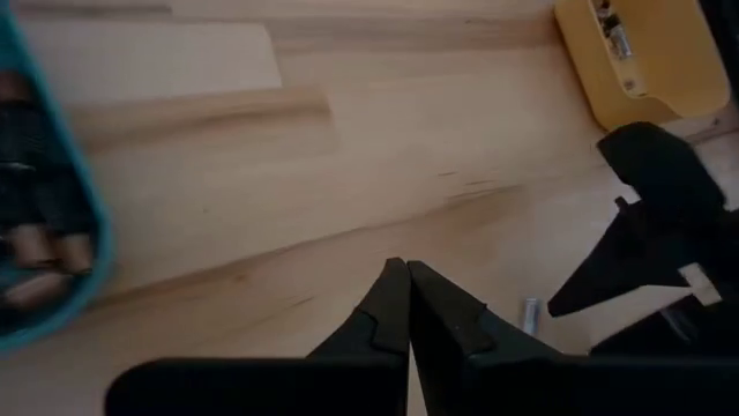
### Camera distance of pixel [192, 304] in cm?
Approximately 18.4 cm.

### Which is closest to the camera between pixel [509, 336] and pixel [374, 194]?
Pixel [509, 336].

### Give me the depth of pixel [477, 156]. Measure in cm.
Approximately 27.1 cm.

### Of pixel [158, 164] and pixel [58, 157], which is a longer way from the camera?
Pixel [158, 164].

